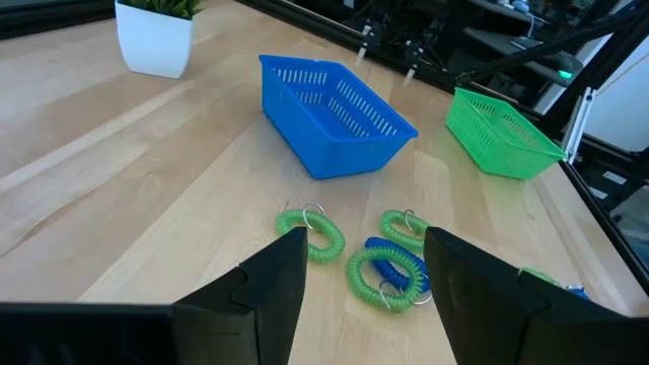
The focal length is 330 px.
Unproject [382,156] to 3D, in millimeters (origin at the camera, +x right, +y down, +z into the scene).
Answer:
(58, -31, 345)

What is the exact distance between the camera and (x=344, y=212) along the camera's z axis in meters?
0.30

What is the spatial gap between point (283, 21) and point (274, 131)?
1.479ft

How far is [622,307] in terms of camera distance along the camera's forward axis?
336mm

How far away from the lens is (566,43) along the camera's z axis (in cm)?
62.1

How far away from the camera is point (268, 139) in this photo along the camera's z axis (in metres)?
0.35

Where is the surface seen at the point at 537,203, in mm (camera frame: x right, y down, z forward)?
(292, 24, 452)

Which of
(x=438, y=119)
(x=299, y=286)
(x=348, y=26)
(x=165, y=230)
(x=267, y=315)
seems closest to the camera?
(x=267, y=315)

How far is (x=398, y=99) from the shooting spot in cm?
57.3

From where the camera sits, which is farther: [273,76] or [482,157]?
[482,157]

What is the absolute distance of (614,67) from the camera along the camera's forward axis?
1.982 feet

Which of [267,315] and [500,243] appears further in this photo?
[500,243]

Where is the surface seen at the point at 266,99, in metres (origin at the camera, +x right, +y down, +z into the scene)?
(-0.068, -0.096, 0.367)

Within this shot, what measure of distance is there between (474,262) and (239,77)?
42.5 centimetres

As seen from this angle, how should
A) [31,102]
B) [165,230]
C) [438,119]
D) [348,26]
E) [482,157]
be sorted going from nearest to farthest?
[165,230]
[31,102]
[482,157]
[438,119]
[348,26]

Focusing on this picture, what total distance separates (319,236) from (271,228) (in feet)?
0.13

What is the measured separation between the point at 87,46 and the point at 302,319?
0.39 m

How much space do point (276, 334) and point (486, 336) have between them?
0.147 ft

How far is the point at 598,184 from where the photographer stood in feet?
2.39

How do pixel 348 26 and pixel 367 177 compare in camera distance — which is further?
pixel 348 26

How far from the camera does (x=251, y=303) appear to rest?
0.201ft

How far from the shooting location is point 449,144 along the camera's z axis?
19.70 inches

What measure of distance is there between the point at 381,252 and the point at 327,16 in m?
0.73
